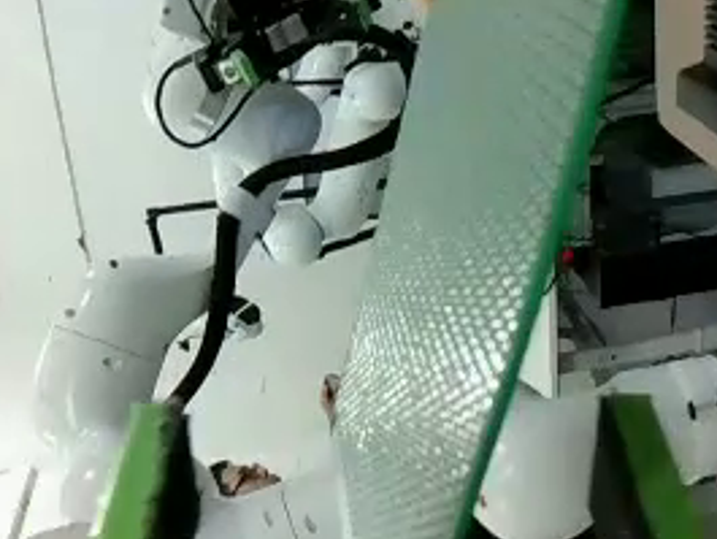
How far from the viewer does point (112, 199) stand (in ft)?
16.924

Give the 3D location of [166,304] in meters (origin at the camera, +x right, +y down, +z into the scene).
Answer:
(-0.174, 0.034, 0.872)

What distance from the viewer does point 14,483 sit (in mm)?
3990

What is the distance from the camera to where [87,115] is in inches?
194.54

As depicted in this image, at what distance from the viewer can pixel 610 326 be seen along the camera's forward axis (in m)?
2.566

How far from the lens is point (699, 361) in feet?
2.698

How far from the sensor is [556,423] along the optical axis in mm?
764

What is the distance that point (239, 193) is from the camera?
0.901 meters

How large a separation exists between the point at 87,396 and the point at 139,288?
0.360 feet

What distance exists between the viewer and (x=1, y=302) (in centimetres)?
527.5

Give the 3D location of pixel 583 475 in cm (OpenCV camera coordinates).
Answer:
(17.7, 16.5, 75.0)

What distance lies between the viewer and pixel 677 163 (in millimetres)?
2202

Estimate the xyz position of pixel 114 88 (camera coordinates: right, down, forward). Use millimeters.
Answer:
(-1273, -929, 4903)
